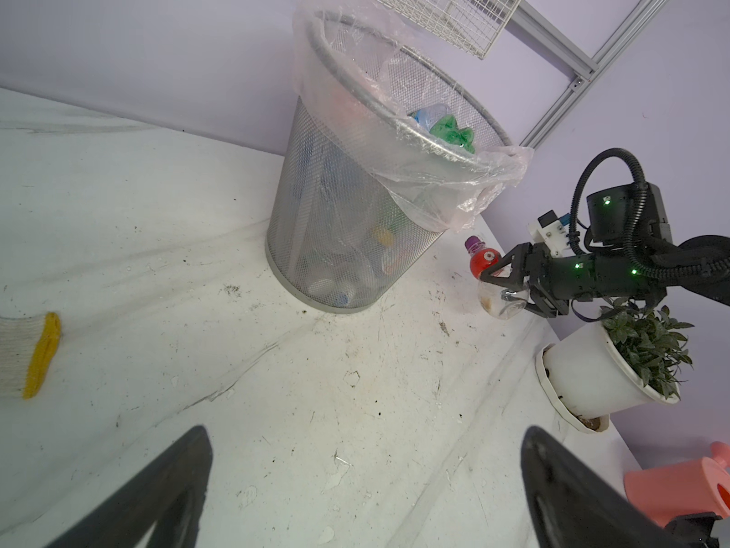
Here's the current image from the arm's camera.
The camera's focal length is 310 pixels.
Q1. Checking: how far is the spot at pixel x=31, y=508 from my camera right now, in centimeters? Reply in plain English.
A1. In this image, the depth of the spot at pixel x=31, y=508 is roughly 23 centimeters.

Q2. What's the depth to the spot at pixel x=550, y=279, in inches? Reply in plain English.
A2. The estimated depth of the spot at pixel x=550, y=279 from the camera is 17 inches.

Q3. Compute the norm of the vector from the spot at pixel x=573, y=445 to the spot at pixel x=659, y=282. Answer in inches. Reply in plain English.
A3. The 3D distance between the spot at pixel x=573, y=445 and the spot at pixel x=659, y=282 comes to 13 inches.

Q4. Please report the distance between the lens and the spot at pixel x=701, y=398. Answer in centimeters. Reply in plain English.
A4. The spot at pixel x=701, y=398 lies at roughly 57 centimeters from the camera.

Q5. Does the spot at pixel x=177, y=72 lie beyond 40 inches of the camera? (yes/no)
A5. No

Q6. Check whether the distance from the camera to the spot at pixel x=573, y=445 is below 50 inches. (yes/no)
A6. Yes

